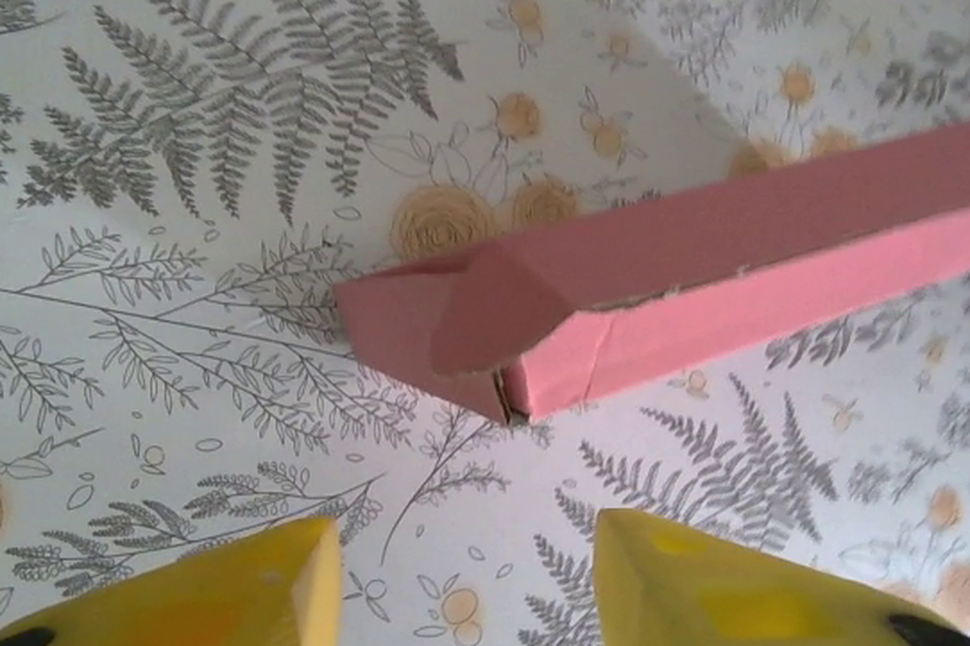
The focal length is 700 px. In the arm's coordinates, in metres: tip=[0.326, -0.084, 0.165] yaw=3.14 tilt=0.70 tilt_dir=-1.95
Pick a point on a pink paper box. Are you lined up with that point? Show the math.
Pink paper box: at (602, 319)
Going straight down, the gripper lands at: (337, 478)
Offset right in the image ≈ 0.023 m
Offset up in the image ≈ 0.032 m
Image right, in the arm's axes = (cos(yaw), sin(yaw)) = (cos(3.14), sin(3.14)) = (-1.000, 0.002)
Image up, in the arm's axes = (-sin(yaw), cos(yaw)) = (-0.002, -1.000)
Move = offset right * image right + offset up * image up = 0.023 * (-1.000, 0.002) + 0.032 * (-0.002, -1.000) = (-0.023, -0.032) m
Target = tip + move = (0.326, -0.084) + (-0.023, -0.032) = (0.303, -0.116) m
Length of the move = sqrt((-0.023)^2 + (-0.032)^2) = 0.039 m
Lined up (within 0.02 m)? 0.039 >= 0.02, so no
